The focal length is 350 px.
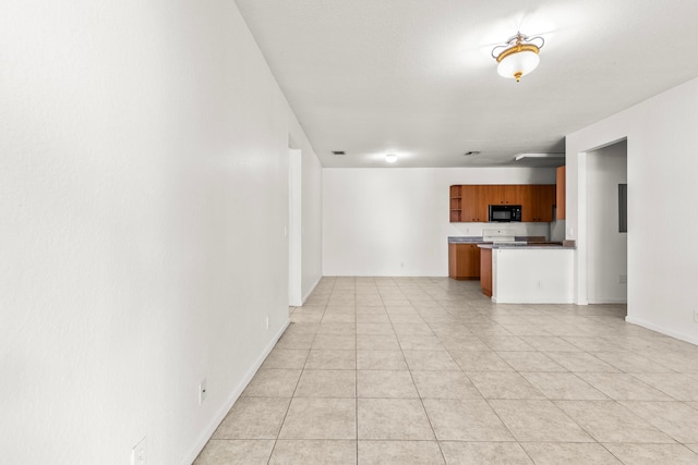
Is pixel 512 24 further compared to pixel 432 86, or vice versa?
pixel 432 86

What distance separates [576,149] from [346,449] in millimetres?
5602

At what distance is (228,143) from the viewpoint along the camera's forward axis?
2164mm

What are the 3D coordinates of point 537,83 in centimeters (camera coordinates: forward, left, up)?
(356, -193, 153)

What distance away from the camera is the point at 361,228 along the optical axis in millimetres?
8531

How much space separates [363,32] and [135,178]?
2063mm

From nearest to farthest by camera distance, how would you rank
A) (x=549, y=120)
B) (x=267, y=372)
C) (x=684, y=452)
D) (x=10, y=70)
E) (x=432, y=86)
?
(x=10, y=70)
(x=684, y=452)
(x=267, y=372)
(x=432, y=86)
(x=549, y=120)

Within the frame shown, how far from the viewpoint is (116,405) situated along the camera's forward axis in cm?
115

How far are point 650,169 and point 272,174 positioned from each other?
14.2 feet

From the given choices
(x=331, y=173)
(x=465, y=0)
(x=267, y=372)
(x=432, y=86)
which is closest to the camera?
(x=465, y=0)

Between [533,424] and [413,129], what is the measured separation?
13.7 feet

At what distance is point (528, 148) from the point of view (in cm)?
651

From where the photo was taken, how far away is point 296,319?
4449 millimetres

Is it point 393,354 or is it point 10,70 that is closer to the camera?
point 10,70

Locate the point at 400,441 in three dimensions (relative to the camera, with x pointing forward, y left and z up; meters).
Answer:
(1.89, -0.28, -1.14)

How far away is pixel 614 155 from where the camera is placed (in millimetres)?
5336

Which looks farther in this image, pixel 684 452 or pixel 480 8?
pixel 480 8

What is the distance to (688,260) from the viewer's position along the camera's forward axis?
3607 mm

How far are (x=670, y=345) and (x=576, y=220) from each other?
7.69 ft

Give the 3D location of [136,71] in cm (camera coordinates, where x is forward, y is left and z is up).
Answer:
(126, 77, 59)

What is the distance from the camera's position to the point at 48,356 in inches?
35.5

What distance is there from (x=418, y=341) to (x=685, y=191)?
3219 millimetres

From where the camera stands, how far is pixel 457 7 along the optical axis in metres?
2.31
